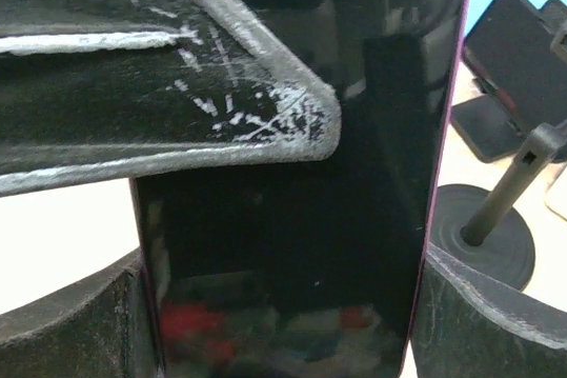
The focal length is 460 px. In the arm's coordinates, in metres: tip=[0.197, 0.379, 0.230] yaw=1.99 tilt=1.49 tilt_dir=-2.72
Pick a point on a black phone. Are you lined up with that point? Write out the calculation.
Black phone: at (284, 243)
Spot straight below the gripper: (286, 242)
Offset right in the image ≈ 0.001 m
Offset up in the image ≈ -0.023 m
Image right, in the arm's axes = (cos(yaw), sin(yaw)) = (cos(1.99), sin(1.99)) = (-0.407, 0.913)
Image up, in the arm's axes = (-sin(yaw), cos(yaw)) = (-0.913, -0.407)
Move = offset right × image right + offset up × image up = 0.001 × (-0.407, 0.913) + (-0.023) × (-0.913, -0.407) = (0.021, 0.010) m
Goal = tip + move = (0.197, 0.379) + (0.021, 0.010) = (0.218, 0.389) m
Length of the move = √(0.021² + 0.010²) = 0.023 m
Lined up (within 0.02 m)? 0.023 ≥ 0.02, so no
